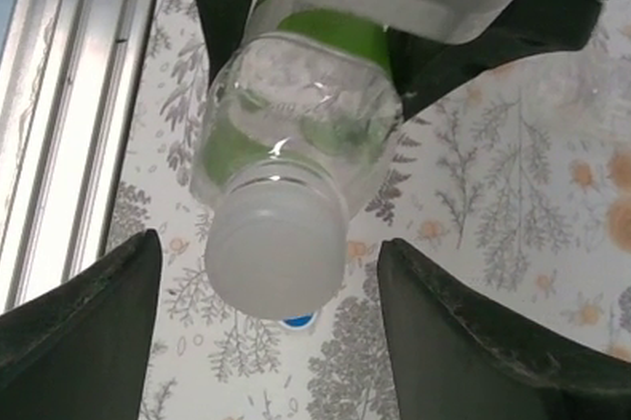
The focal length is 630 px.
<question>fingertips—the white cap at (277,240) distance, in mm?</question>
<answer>11 millimetres</answer>
